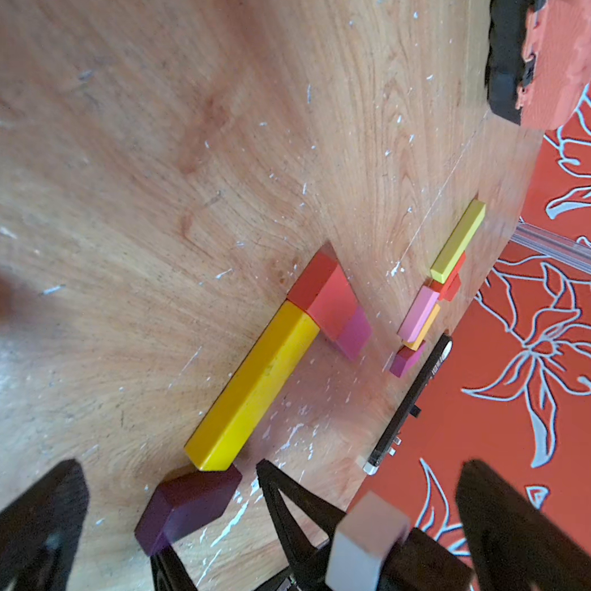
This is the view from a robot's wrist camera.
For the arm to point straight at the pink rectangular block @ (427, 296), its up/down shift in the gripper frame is 130 millimetres down.
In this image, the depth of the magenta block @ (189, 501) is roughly 196 millimetres.
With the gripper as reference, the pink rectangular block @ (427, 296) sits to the right.
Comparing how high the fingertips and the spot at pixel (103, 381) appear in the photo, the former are lower.
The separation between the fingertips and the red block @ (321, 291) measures 114 millimetres.
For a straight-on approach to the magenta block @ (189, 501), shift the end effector 41 millimetres to the left and 103 millimetres down.
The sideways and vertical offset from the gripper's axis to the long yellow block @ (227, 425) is 21 millimetres to the left and 67 millimetres down.
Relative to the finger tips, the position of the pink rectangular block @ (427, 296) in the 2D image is higher.
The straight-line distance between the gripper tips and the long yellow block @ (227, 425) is 103 millimetres.
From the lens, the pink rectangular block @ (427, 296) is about 415 millimetres away.
